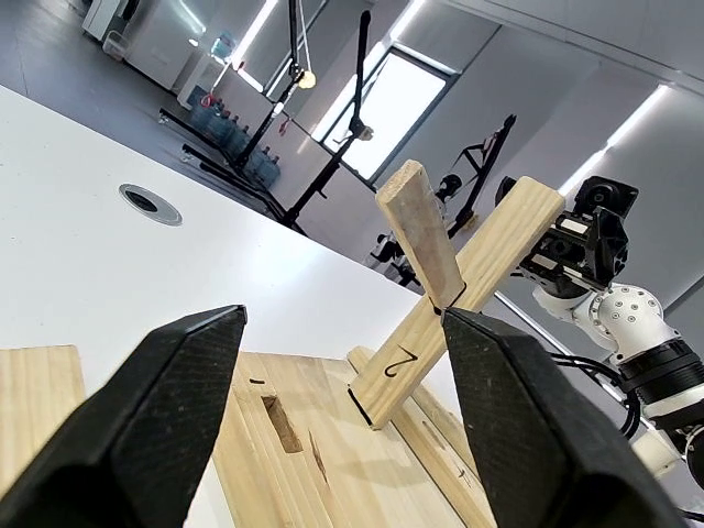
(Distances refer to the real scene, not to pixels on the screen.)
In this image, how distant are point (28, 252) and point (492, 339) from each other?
0.257 meters

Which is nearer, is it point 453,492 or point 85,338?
point 85,338

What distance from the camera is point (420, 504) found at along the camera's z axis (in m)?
0.219

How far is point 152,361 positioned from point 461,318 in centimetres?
7.0

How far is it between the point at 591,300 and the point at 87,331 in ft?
1.478

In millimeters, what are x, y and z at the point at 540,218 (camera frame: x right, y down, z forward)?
(146, -54, 258)

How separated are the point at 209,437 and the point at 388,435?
0.208m

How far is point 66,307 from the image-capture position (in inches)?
7.40

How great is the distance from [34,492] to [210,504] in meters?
0.124

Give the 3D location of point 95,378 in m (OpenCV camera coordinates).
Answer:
(-0.128, 0.045, 0.167)

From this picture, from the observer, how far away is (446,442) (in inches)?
11.88

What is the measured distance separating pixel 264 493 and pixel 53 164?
1.030 ft

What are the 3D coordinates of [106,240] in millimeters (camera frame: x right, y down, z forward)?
(-186, -37, 254)

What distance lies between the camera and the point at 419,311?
0.270 meters

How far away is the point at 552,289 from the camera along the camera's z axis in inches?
14.73

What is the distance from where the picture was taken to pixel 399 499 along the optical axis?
0.205 m

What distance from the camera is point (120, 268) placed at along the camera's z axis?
0.793ft

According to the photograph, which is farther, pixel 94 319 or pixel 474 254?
pixel 474 254

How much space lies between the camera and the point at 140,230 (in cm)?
29.4

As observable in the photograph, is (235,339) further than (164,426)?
Yes

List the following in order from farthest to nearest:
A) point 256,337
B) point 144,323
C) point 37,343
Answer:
point 256,337 → point 144,323 → point 37,343

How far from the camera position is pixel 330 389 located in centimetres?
25.0

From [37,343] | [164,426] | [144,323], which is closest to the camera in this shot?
[164,426]
